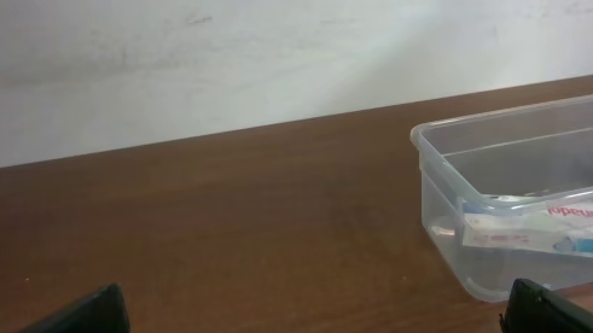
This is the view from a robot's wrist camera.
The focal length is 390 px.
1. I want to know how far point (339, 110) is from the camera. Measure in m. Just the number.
0.638
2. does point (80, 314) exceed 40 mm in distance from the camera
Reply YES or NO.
YES
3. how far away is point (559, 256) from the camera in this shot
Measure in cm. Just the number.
26.4
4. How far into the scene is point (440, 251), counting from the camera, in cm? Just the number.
33.8
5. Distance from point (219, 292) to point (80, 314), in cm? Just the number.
27.1
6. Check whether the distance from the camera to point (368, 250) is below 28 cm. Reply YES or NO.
NO
